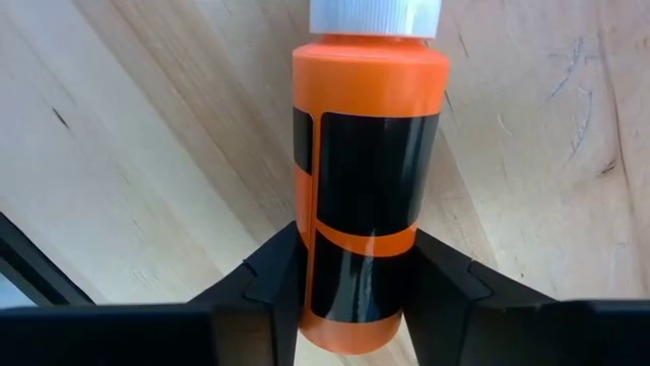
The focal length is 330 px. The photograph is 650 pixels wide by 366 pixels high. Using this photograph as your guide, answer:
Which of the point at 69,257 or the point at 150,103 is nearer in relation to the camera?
the point at 150,103

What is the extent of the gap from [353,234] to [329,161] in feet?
0.06

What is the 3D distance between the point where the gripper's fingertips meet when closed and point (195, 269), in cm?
5.7

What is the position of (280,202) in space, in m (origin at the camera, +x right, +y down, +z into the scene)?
(-0.013, 0.007, 0.104)

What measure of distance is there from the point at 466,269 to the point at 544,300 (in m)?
0.01

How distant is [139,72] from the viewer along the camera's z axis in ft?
0.30

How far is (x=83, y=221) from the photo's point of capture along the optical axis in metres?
0.11

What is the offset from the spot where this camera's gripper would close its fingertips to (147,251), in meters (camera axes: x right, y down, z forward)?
(-0.071, 0.006, 0.005)

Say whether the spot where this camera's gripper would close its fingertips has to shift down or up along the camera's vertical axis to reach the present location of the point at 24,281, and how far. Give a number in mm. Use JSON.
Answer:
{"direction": "down", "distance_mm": 18}

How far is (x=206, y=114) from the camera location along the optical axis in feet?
0.31

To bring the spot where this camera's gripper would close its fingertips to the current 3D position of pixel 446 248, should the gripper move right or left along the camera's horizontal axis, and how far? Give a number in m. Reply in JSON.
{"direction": "right", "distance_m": 0.020}

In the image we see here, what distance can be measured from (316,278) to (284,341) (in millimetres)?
16

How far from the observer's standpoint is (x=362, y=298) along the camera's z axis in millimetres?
79

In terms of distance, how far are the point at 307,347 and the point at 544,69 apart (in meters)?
0.12

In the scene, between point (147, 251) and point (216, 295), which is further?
point (147, 251)

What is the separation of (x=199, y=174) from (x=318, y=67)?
5.7 cm

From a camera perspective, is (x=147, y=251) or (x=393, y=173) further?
(x=147, y=251)

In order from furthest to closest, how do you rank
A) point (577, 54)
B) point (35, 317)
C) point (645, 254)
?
1. point (645, 254)
2. point (577, 54)
3. point (35, 317)

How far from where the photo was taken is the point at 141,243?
11.2 centimetres

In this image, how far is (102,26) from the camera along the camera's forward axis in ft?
0.28

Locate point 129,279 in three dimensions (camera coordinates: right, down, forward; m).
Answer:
(-0.070, 0.035, 0.119)

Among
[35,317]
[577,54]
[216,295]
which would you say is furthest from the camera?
[577,54]

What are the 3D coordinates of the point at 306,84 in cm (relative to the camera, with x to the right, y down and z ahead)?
(-0.3, -1.9, 6.6)

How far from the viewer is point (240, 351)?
0.04 meters

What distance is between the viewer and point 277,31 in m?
0.09

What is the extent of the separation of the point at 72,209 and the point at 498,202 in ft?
0.45

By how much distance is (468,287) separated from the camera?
2.47 inches
